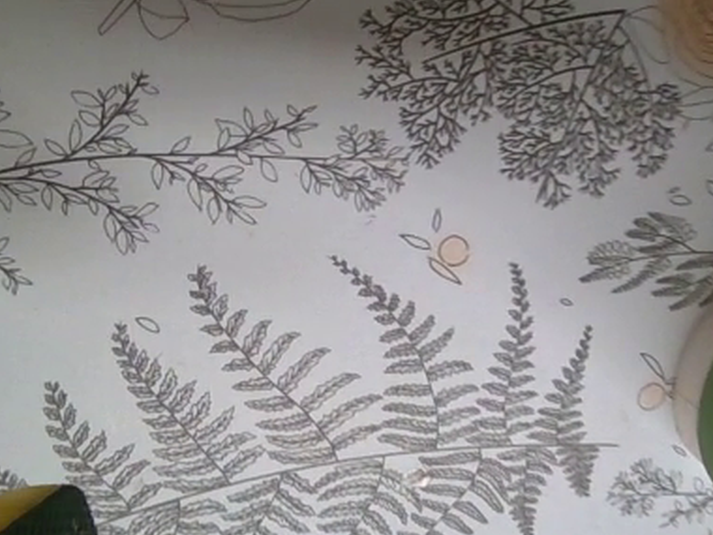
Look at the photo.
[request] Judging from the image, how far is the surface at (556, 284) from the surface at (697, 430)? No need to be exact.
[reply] approx 6 centimetres
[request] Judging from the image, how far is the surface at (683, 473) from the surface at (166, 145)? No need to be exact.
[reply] approx 17 centimetres
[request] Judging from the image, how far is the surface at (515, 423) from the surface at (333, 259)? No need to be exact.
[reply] approx 7 centimetres
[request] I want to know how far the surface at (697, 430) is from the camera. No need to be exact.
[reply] Approximately 18 centimetres.
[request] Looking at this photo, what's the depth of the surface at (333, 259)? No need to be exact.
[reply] Around 16 centimetres.
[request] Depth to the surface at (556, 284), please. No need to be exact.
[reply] The camera is 18 centimetres from the surface at (556, 284).
